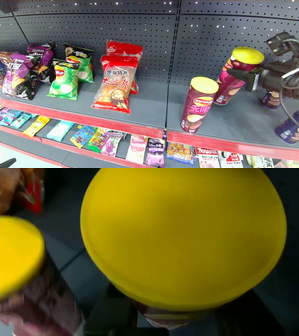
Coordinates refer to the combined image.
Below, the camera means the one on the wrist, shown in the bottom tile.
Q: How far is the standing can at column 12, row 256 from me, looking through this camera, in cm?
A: 12.6 cm
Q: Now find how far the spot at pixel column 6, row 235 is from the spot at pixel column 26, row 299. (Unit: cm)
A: 5.0 cm
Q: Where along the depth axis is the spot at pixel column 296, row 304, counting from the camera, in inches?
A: 13.3 in
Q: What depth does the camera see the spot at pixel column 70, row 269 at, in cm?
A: 36.4 cm
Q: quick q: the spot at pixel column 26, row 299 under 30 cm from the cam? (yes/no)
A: Yes
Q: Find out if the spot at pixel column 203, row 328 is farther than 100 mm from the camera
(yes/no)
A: Yes
